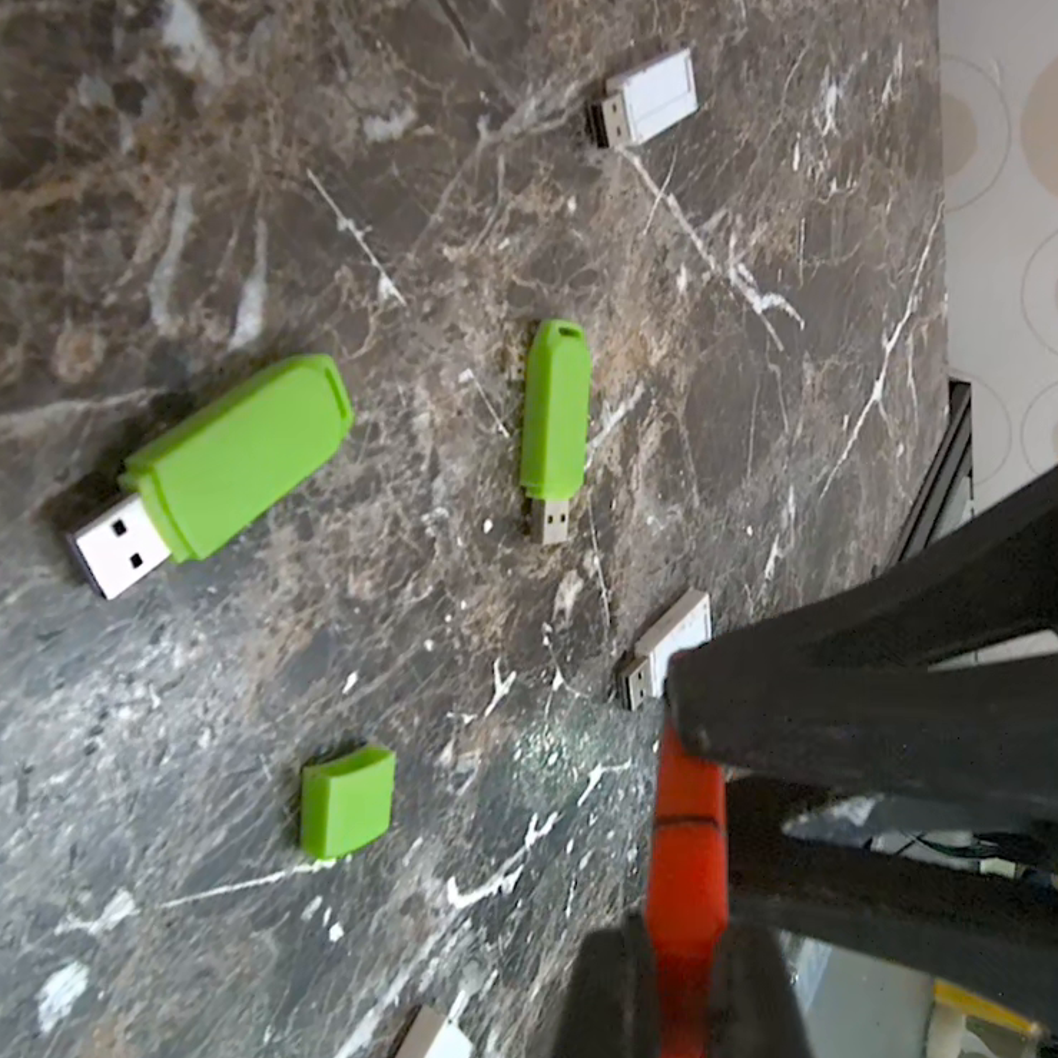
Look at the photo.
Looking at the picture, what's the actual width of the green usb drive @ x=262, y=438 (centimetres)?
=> 1.9 centimetres
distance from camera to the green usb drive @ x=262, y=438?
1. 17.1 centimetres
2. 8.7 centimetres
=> 1.
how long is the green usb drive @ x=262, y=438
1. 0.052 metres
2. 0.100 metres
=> 1.
